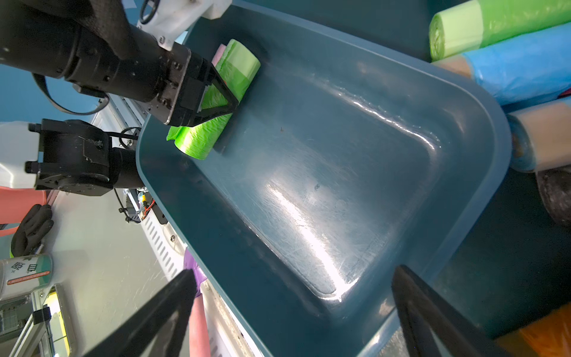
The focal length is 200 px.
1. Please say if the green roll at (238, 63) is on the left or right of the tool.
left
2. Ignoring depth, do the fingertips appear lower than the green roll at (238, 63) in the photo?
yes
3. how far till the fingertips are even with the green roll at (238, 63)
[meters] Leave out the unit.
0.216
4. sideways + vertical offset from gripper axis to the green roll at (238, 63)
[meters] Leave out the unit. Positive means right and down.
(-0.064, -0.087)
